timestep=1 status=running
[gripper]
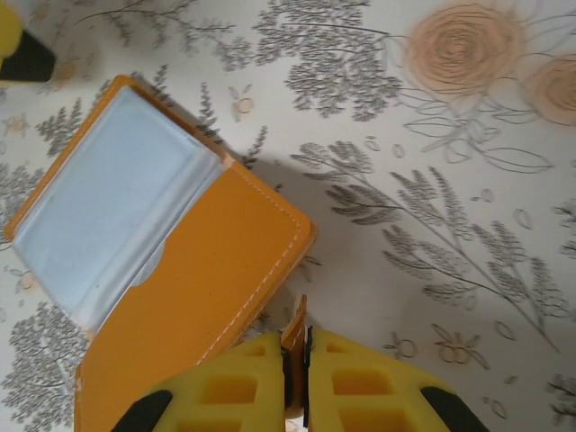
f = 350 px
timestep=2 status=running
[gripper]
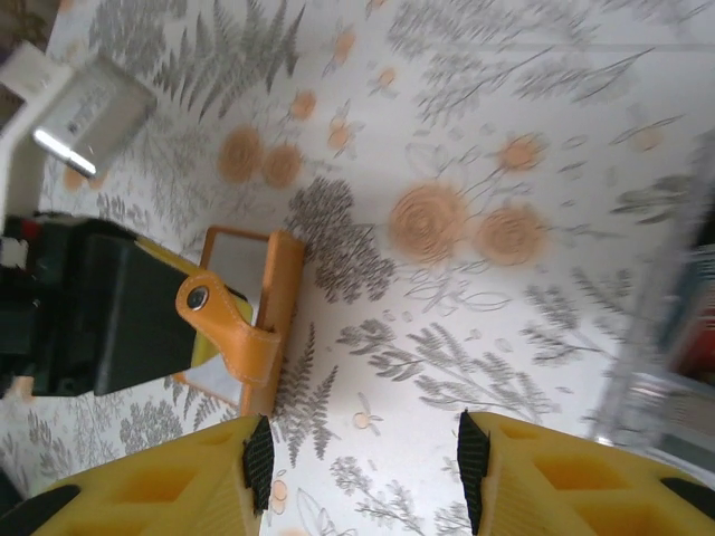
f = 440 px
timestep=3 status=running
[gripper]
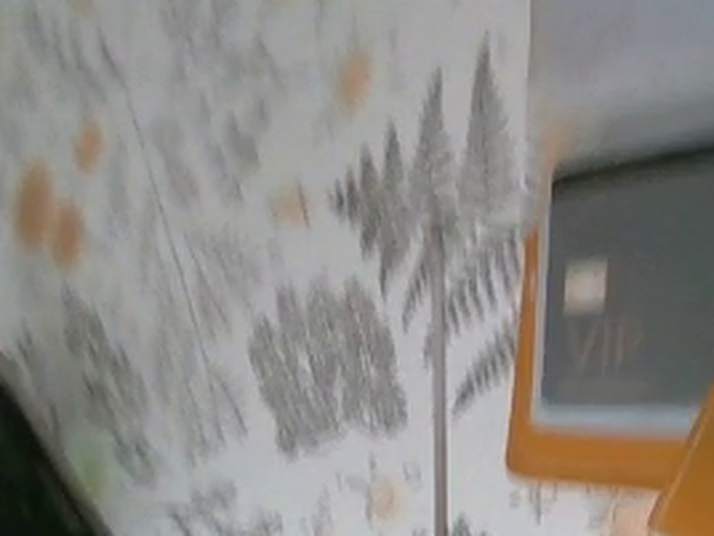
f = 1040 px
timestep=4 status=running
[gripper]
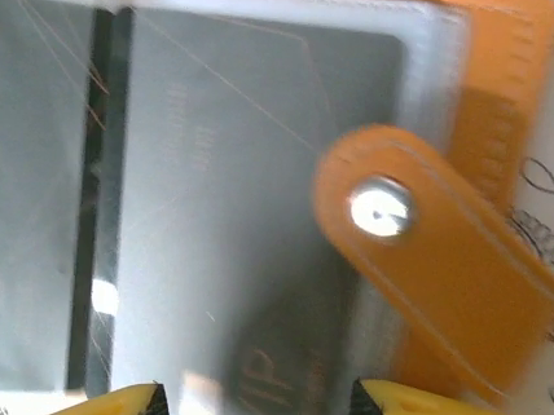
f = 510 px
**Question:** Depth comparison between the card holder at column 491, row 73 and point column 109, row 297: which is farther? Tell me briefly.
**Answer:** Point column 109, row 297 is the more distant one.

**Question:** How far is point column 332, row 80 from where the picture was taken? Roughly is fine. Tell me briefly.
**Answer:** 8 cm or so.

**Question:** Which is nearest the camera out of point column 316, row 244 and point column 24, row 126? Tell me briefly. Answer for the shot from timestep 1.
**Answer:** Going with point column 316, row 244.

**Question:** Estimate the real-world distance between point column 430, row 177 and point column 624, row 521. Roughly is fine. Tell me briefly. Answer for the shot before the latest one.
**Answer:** ~11 cm

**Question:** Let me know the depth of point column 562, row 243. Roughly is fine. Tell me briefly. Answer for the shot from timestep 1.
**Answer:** Point column 562, row 243 sits about 11 cm away.

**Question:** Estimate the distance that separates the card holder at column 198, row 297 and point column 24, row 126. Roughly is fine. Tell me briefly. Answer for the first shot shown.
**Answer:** It's about 17 cm.

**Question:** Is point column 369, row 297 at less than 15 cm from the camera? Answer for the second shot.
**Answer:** No.

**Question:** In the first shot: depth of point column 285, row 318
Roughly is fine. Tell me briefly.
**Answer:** It's roughly 13 cm from the lens.

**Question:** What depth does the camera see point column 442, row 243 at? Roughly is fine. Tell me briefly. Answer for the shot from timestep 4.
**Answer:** Estimated at 8 cm.

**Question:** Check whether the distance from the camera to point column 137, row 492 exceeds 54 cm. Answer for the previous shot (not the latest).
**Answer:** No.

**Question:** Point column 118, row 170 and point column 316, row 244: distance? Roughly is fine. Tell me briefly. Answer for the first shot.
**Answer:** About 10 cm apart.

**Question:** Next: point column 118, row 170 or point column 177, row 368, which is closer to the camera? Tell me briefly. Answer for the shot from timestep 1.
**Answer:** That's point column 177, row 368.

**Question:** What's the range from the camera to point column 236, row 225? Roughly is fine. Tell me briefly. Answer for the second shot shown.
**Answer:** I'd say 29 cm.

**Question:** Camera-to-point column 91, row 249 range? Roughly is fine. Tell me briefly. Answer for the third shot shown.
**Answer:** The depth is 43 cm.

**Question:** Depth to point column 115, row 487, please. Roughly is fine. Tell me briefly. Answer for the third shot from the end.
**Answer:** 6 cm from the camera.

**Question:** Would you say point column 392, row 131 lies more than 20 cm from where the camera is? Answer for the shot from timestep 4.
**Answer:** No.

